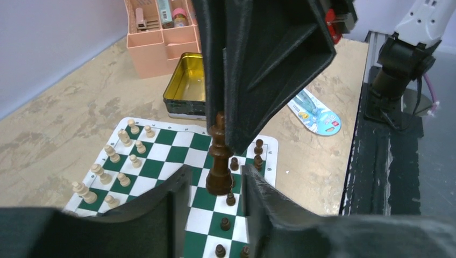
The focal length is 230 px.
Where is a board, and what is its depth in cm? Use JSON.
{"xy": [178, 145], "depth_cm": 45.5}
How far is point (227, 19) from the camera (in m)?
0.109
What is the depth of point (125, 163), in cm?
42.9
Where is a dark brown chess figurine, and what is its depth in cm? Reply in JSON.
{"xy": [219, 181], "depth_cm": 14.7}
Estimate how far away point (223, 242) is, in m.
0.342
